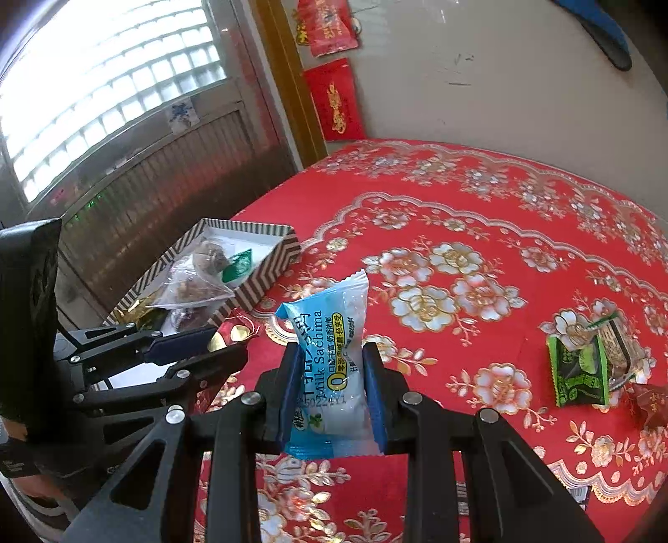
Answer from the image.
[INFO] viewer distance to the light blue Milk Sachima packet at 329,355: 10 centimetres
[INFO] line length the point at 479,193 to the light blue Milk Sachima packet at 329,355: 37 centimetres
[INFO] lens-to-striped box at 267,271 distance: 28 centimetres
[INFO] camera range to the tablecloth at 480,234: 27 centimetres
[INFO] the point at 435,267 / the tablecloth at 480,234 distance: 9 centimetres
[INFO] the point at 435,267 camera range: 25 centimetres
